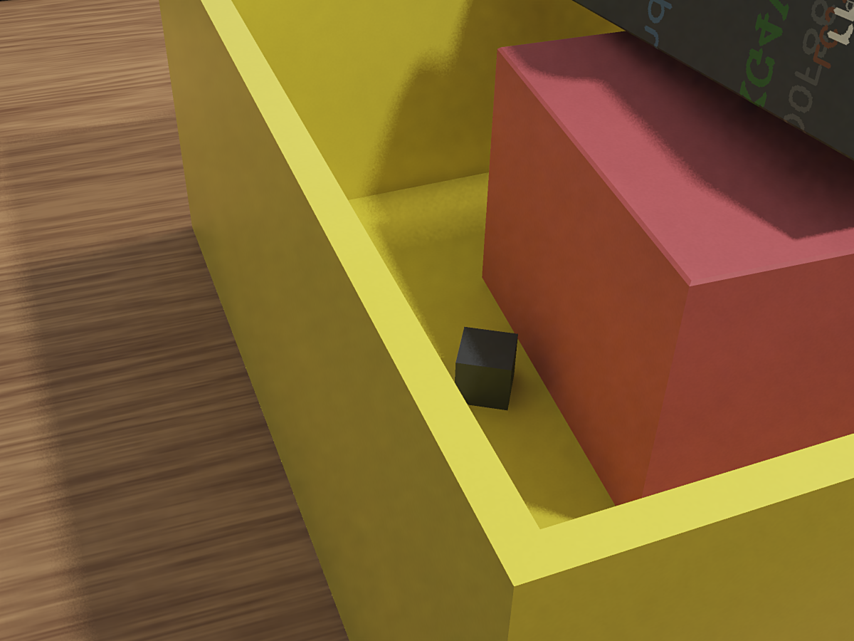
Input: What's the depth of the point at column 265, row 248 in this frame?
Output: 252 mm
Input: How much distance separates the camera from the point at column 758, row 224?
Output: 248 mm
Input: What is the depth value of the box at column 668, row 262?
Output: 238 mm
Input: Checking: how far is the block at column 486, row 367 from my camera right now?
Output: 312 mm
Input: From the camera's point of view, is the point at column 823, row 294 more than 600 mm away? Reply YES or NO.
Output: NO
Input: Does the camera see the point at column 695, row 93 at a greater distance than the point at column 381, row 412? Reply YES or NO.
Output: YES
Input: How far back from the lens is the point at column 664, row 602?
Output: 150 mm
